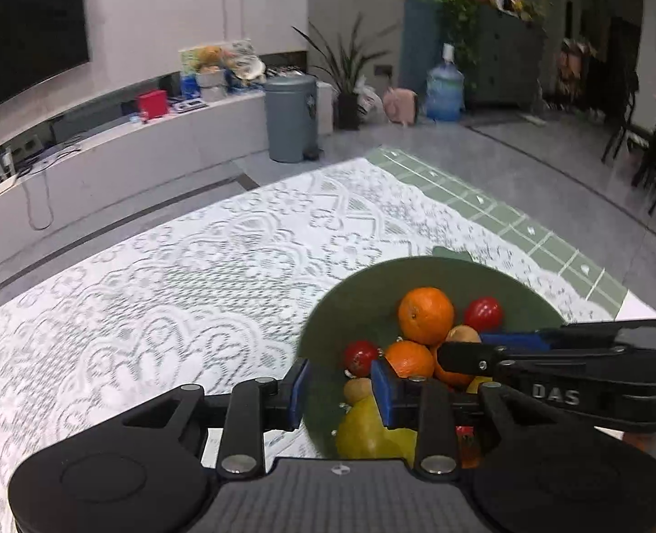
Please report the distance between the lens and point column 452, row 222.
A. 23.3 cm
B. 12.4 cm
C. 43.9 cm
C
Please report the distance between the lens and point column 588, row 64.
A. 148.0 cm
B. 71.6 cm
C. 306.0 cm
C
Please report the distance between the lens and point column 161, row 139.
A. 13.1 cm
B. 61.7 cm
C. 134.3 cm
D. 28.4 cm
C
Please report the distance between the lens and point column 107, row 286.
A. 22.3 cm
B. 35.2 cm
B
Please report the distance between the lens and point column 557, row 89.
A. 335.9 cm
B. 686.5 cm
A
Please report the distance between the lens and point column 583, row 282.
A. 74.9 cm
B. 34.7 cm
B
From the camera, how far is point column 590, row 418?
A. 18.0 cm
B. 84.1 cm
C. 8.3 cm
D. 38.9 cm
C
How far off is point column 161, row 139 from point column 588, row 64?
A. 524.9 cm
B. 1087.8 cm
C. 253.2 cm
A
